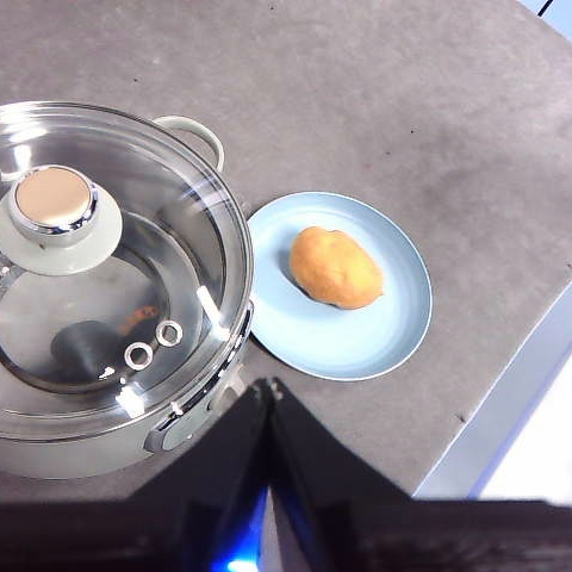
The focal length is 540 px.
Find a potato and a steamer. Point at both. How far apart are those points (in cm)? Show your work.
Potato: at (335, 266), depth ~ 49.2 cm
Steamer: at (193, 417), depth ~ 36.8 cm
Difference in the image plane ~ 15.6 cm
Depth difference = 49.2 - 36.8 = 12.4 cm
Distance = sqrt(difference in the image plane**2 + depth difference**2) = sqrt(15.6**2 + 12.4**2) = 19.9 cm
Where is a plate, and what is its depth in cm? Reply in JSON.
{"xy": [385, 329], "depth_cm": 52.3}
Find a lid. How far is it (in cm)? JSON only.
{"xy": [57, 256], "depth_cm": 31.1}
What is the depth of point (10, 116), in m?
0.382
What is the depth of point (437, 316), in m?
0.550
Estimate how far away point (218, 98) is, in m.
0.621
